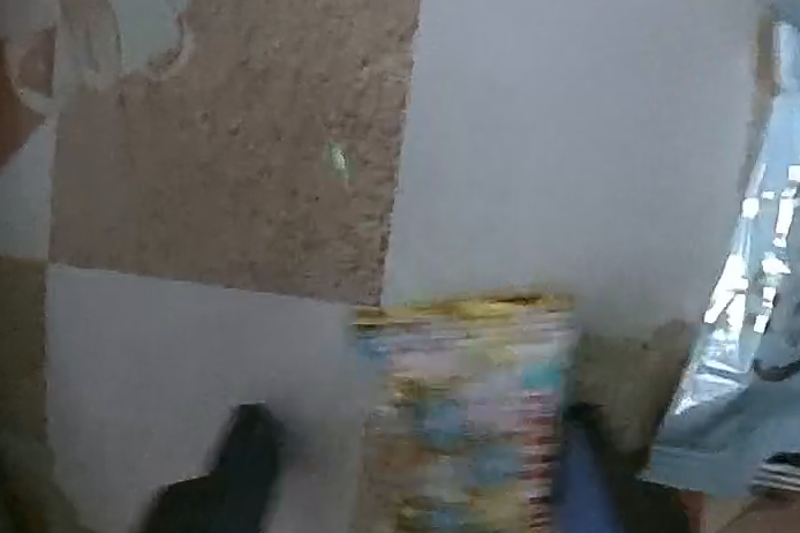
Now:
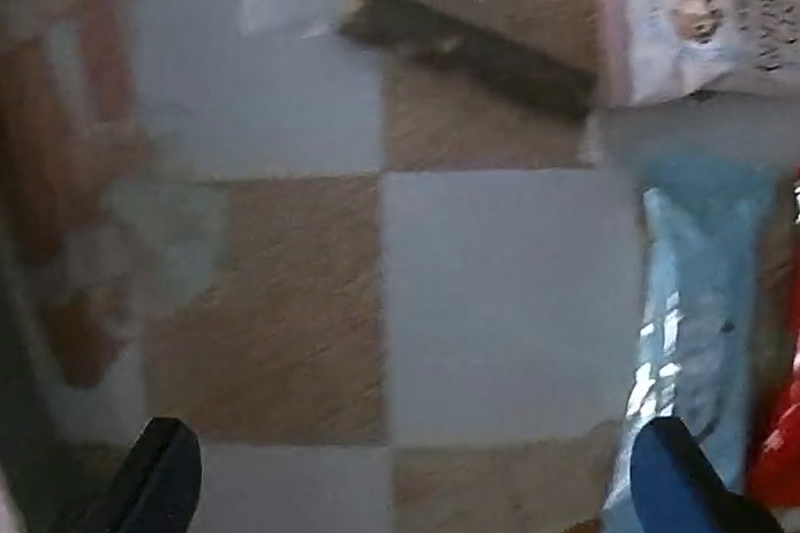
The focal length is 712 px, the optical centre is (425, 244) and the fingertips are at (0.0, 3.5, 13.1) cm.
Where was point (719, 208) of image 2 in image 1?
out of view
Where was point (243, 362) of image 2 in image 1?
[193, 161]
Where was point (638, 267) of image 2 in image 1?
[749, 126]
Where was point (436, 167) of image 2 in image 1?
out of view
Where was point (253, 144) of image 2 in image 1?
out of view
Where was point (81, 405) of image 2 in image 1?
out of view
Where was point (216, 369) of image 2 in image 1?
[154, 167]
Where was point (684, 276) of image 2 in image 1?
out of view
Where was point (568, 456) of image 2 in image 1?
[618, 361]
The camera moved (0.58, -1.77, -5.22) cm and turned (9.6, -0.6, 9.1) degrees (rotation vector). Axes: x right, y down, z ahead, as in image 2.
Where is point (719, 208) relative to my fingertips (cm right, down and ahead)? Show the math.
In image 1: out of view, so can't triangulate
Depth by eye ≈ 18.1 cm
Right of the camera ≈ 8.0 cm
Down from the camera ≈ -1.0 cm
From the fingertips = (right, down, depth) - fingertips = (8.0, -1.0, 18.1) - (0.0, 3.5, 13.1) = (8.0, -4.5, 5.0) cm
Between the fingers? no
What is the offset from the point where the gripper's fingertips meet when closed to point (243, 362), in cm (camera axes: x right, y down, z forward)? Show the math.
In image 1: (193, 161)
Lens distortion: too large to triangulate
Depth by eye ≈ 17.5 cm
Right of the camera ≈ -4.6 cm
Down from the camera ≈ 3.0 cm
From the fingertips = (right, down, depth) - fingertips = (-4.6, 3.0, 17.5) - (0.0, 3.5, 13.1) = (-4.6, -0.5, 4.4) cm
Between the fingers? no
